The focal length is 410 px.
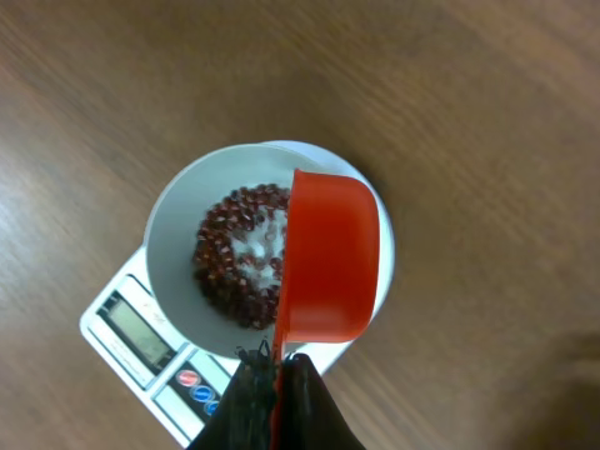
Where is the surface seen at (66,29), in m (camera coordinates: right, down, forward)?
(-0.207, -0.174, 0.348)

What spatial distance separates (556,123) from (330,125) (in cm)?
16.6

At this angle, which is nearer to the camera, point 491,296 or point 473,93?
point 491,296

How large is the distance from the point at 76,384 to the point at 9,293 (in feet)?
0.310

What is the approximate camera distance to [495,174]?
0.302 meters

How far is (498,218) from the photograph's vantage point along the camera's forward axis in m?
0.298

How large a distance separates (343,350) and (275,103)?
0.637 feet

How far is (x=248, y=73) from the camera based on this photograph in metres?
0.328

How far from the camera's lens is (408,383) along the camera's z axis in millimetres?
286

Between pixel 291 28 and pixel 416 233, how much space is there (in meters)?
0.194

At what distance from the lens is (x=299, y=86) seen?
32.3cm

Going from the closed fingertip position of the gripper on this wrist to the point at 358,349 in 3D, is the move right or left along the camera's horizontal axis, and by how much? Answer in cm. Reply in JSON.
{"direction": "right", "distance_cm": 4.5}

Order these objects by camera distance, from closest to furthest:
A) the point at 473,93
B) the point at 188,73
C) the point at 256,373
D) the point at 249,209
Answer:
the point at 256,373 → the point at 249,209 → the point at 473,93 → the point at 188,73

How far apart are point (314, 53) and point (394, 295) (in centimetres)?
20.0

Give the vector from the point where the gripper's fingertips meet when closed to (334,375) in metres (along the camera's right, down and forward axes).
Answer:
(0.028, 0.073, 0.196)

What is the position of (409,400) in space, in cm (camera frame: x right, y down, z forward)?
(7.6, 12.2, 28.5)

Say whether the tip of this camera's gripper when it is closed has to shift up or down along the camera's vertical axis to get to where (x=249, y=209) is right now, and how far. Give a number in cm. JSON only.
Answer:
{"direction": "up", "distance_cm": 4.5}

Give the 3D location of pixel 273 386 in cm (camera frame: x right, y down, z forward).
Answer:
(-0.5, 3.0, 7.6)

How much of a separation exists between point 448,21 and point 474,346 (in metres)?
0.248

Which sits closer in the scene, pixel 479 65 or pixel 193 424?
pixel 193 424

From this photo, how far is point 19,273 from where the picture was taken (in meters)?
0.321

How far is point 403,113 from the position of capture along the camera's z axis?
0.314m

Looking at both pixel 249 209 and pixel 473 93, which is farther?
pixel 473 93

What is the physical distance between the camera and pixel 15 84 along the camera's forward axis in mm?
345

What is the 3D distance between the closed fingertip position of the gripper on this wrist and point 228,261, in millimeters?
172

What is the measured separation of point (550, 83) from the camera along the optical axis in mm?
309

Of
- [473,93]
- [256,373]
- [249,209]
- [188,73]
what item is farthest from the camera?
[188,73]
